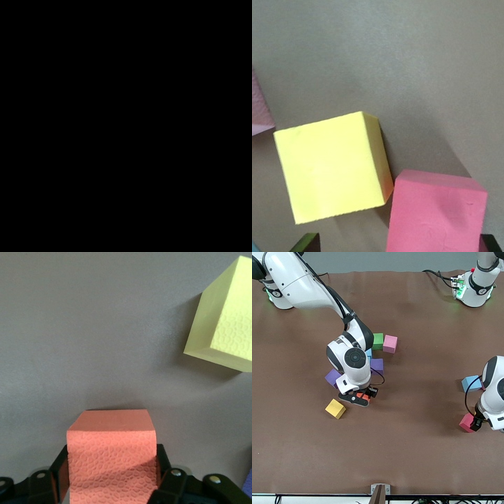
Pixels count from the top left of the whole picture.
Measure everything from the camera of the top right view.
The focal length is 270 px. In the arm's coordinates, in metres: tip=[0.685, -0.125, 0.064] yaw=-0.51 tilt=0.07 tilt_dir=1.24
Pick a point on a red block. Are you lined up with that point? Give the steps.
Red block: at (435, 224)
Spot straight below the gripper: (400, 243)
Gap right in the image ≈ 0.023 m
Gap up in the image ≈ 0.013 m
Image right, in the arm's axes = (cos(yaw), sin(yaw)) = (cos(-0.51), sin(-0.51)) = (0.873, -0.488)
Image up, in the arm's axes = (-sin(yaw), cos(yaw)) = (0.488, 0.873)
Move = gap right * image right + gap up * image up = 0.023 * (0.873, -0.488) + 0.013 * (0.488, 0.873) = (0.026, 0.000) m
Target = tip + move = (0.685, -0.125) + (0.026, 0.000) = (0.711, -0.125) m
Length of the move = sqrt(0.026^2 + 0.000^2) = 0.026 m
Lined up (within 0.02 m)? 0.026 >= 0.02, so no
